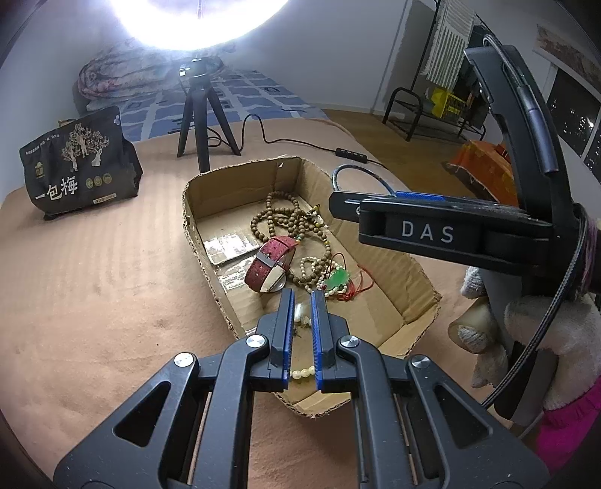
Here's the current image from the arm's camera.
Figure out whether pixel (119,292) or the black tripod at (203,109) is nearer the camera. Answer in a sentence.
Looking at the black tripod at (203,109) and pixel (119,292), the camera sits closer to pixel (119,292).
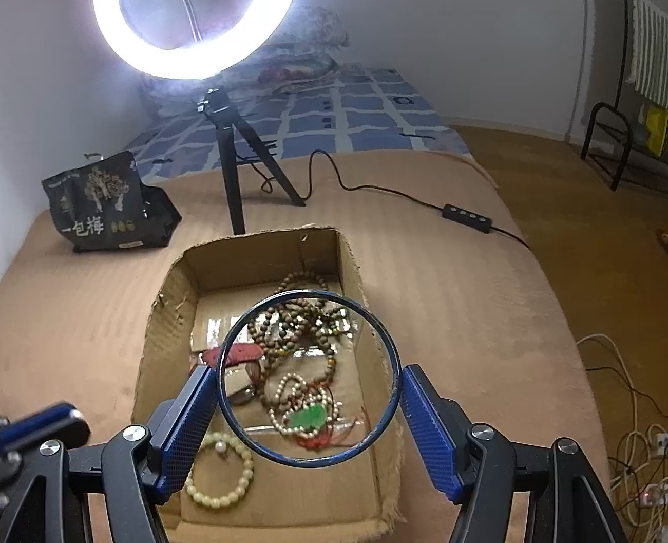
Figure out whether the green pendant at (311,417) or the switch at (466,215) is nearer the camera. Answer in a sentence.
Looking at the switch at (466,215) and the green pendant at (311,417), the camera sits closer to the green pendant.
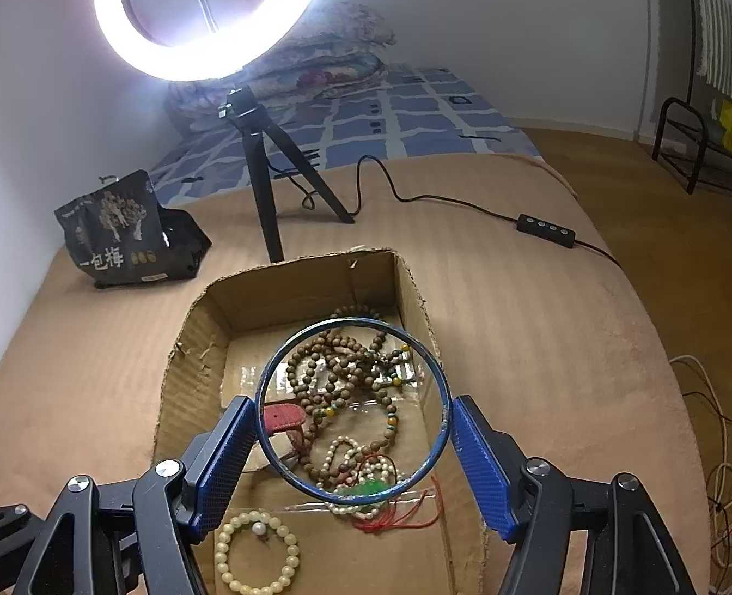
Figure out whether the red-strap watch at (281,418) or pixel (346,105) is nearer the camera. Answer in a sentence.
Looking at pixel (346,105) and the red-strap watch at (281,418), the camera sits closer to the red-strap watch at (281,418).
